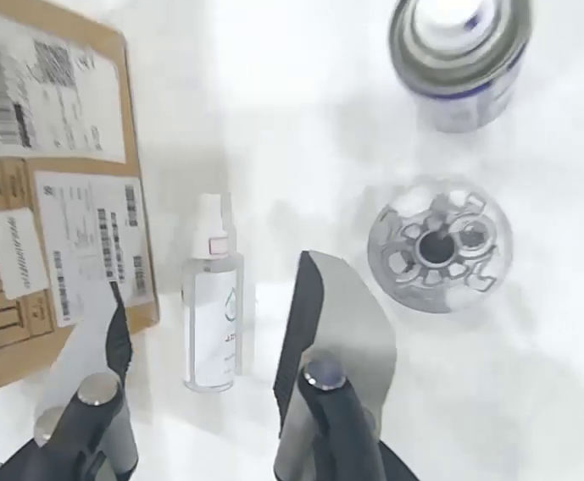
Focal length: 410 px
Q: am i right that the surface at (43, 310) is further from camera than the upright aerosol can near (460, 58)
Write 1 for yes and 0 for no.
A: 1
Q: Looking at this photo, what's the depth of the surface at (504, 107)?
A: The depth is 22.6 centimeters.
Q: depth from camera for the surface at (34, 137)
A: I'd say 23.7 centimeters.
Q: What's the camera depth reading for the surface at (46, 45)?
A: Roughly 25.2 centimeters from the viewpoint.
Q: Estimate, in the real 3D scene, the distance from the upright aerosol can near (460, 58) to the surface at (344, 216).
A: 14.3 centimeters or so.
Q: So how far away from us is the surface at (297, 76) in this picture?
A: It's about 27.3 centimeters away.
Q: Estimate the camera's range to the surface at (325, 30).
A: Depth: 26.2 centimeters.
